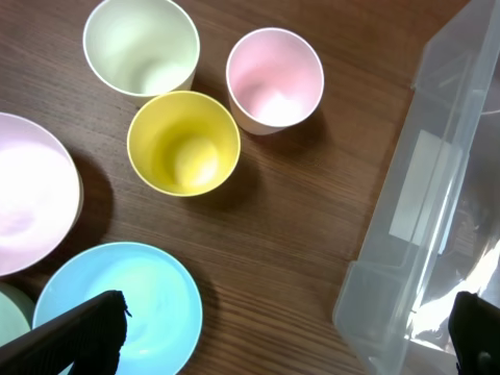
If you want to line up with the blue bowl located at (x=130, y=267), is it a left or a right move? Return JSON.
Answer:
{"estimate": "left"}
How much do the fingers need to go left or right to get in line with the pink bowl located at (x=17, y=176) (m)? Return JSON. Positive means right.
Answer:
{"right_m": -0.231}
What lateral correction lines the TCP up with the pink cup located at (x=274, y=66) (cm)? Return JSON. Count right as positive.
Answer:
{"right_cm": -1.5}
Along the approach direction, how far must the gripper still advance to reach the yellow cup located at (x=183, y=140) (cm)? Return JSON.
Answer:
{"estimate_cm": 23.2}
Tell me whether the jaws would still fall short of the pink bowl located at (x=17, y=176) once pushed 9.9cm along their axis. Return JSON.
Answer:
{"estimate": true}
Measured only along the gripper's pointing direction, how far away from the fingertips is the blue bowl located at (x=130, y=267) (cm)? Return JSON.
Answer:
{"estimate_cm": 16.6}
